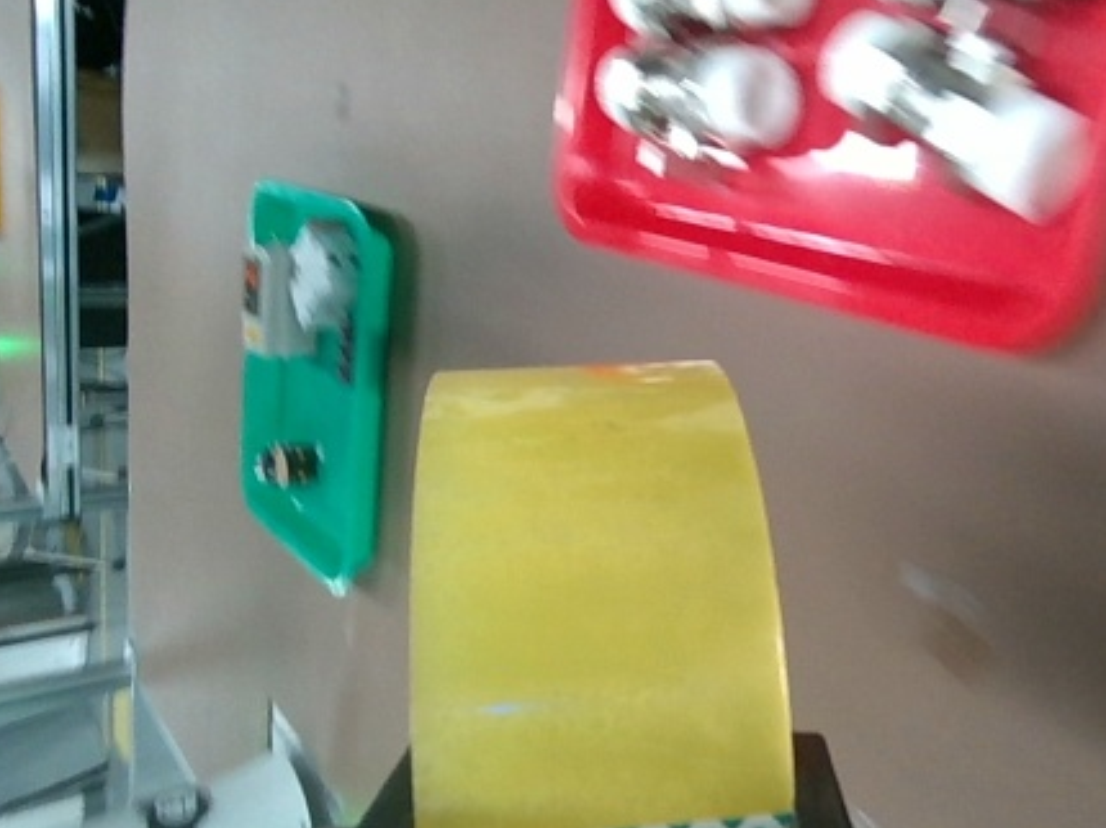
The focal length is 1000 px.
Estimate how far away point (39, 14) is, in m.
1.767
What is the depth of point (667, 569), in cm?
13.2
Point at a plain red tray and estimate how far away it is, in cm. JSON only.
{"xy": [850, 225], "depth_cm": 45.6}
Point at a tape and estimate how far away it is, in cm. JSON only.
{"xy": [603, 785], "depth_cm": 12.4}
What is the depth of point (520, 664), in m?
0.126
